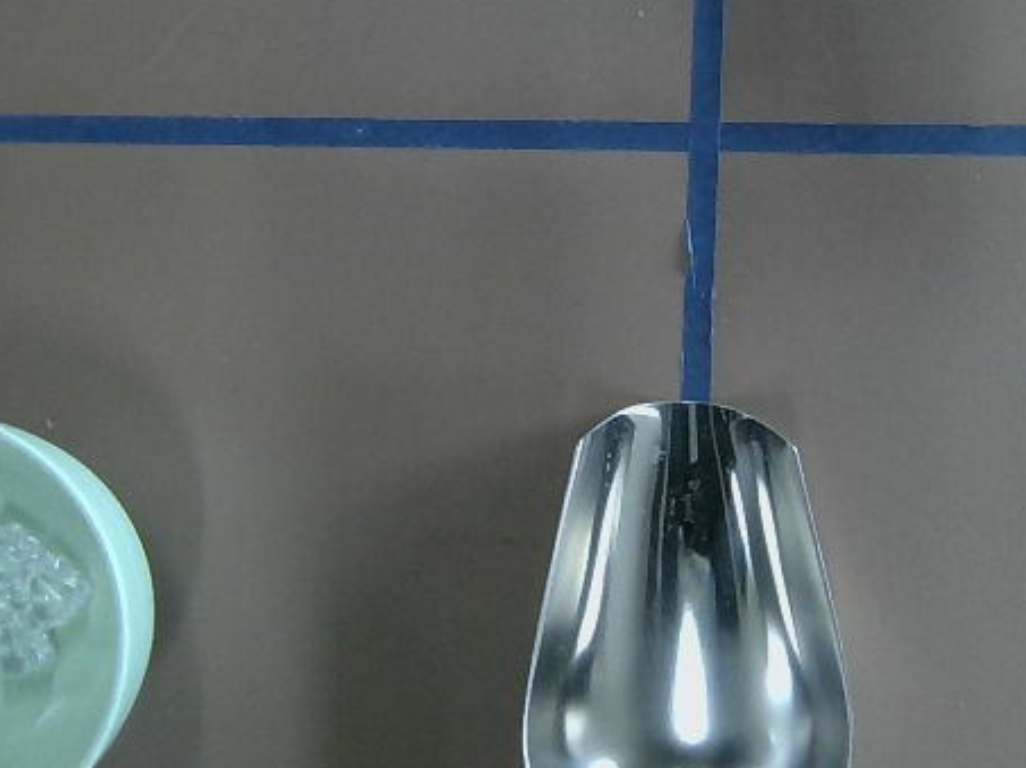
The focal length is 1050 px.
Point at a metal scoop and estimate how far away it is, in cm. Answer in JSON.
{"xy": [687, 714], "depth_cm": 32.4}
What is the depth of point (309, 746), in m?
0.360
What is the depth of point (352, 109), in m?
0.364
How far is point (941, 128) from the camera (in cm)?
34.9
